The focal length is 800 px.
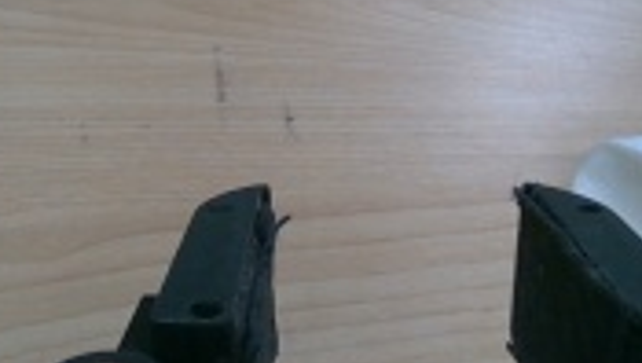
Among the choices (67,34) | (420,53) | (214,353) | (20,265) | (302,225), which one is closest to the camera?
(214,353)

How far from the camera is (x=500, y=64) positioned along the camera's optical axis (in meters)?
0.29

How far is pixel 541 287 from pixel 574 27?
0.24 m

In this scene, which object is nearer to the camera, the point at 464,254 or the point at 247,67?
the point at 464,254

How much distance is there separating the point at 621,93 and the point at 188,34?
6.07 inches

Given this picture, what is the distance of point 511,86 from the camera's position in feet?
0.92

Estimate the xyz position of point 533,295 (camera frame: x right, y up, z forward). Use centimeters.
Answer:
(2.6, -1.4, 9.8)

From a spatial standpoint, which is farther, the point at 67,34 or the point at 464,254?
the point at 67,34

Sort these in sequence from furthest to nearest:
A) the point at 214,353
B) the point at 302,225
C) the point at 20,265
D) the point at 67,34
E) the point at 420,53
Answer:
the point at 420,53, the point at 67,34, the point at 302,225, the point at 20,265, the point at 214,353

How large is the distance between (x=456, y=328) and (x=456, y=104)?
0.09 m

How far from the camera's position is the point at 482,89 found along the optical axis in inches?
10.83

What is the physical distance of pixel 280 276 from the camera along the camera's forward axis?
0.21 meters

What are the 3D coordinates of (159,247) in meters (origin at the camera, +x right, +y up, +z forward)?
(-0.043, -0.017, 0.209)

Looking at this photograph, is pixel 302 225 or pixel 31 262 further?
pixel 302 225

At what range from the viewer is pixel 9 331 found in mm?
185

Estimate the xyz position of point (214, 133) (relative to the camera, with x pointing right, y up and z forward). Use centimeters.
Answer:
(-3.2, 1.4, 24.0)

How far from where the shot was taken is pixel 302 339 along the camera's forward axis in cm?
19.6

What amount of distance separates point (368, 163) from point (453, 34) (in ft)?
0.26

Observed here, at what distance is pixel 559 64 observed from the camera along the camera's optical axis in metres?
0.29

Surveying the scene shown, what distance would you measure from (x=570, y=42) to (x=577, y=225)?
0.23 meters

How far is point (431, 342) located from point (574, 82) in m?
0.13

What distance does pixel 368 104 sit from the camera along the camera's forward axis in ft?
0.86

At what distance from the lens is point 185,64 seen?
26.1cm
